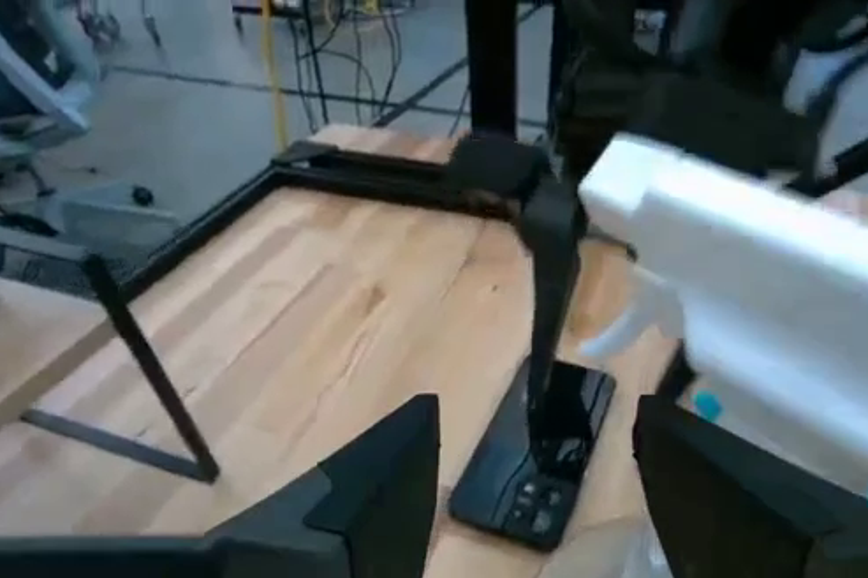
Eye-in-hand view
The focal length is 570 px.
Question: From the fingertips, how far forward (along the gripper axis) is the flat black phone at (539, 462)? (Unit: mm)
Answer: 236 mm from the fingertips.

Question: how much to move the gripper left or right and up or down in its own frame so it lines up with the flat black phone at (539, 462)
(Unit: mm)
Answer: Move 22 mm to the right and 167 mm down.

